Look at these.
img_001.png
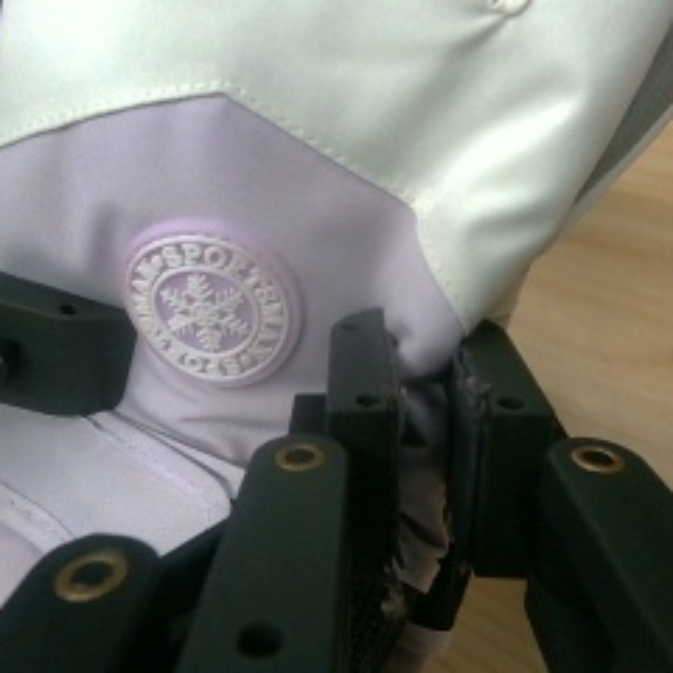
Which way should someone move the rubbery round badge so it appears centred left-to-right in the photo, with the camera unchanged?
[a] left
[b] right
b
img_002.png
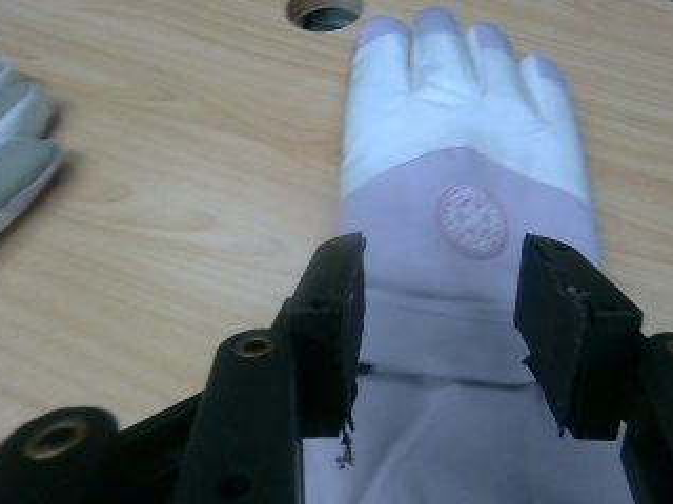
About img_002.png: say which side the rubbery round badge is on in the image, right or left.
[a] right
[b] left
a
